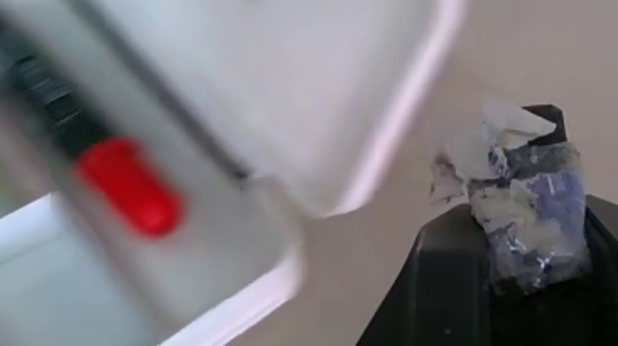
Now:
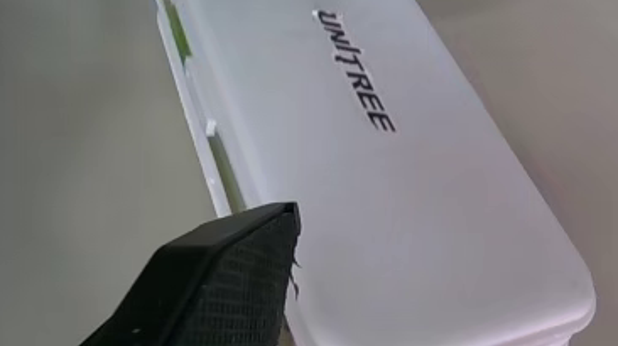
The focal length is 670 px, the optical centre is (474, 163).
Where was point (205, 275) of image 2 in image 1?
on the gripper
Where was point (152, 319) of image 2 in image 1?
on the gripper
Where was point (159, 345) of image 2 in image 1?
on the gripper
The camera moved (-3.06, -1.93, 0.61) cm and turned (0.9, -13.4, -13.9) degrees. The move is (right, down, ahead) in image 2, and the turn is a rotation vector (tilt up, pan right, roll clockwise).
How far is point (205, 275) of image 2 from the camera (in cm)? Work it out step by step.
Same point in image 1: it moves with the camera, so can't triangulate
Estimated depth ≈ 7.1 cm
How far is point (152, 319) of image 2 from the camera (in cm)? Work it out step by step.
Same point in image 1: it moves with the camera, so can't triangulate
Estimated depth ≈ 6.5 cm
